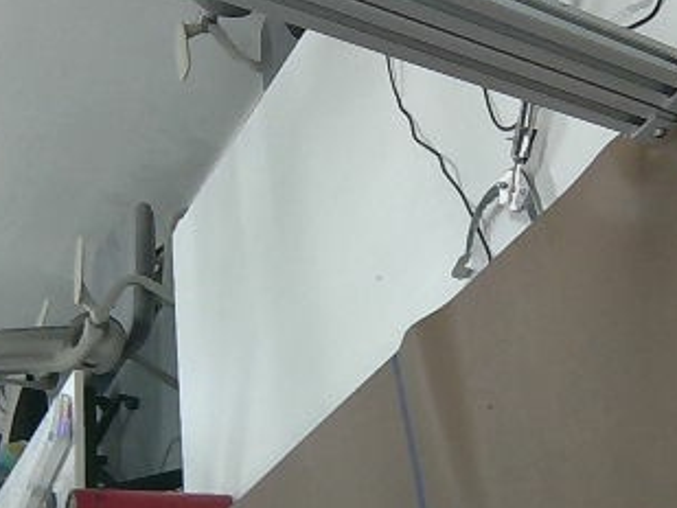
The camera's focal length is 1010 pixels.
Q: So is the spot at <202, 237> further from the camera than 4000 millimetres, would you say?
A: No
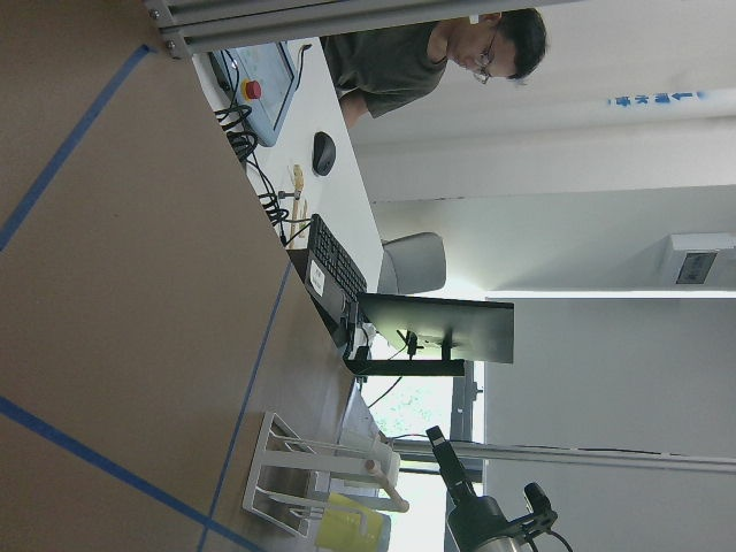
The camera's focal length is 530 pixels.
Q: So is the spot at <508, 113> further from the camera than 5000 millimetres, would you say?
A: No
